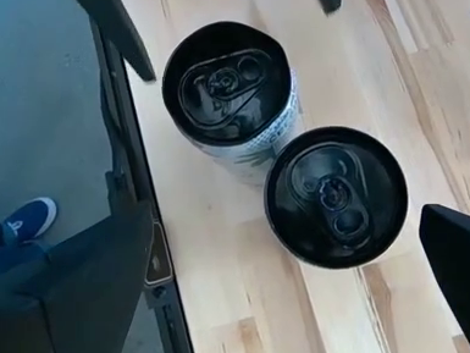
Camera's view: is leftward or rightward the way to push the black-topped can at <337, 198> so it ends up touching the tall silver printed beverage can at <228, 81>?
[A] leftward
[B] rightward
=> [A]
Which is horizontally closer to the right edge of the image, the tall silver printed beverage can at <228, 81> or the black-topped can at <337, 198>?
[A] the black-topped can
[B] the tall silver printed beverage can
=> [A]
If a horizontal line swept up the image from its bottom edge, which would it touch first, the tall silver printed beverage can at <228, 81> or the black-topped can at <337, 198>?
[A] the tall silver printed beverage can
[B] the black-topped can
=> [B]
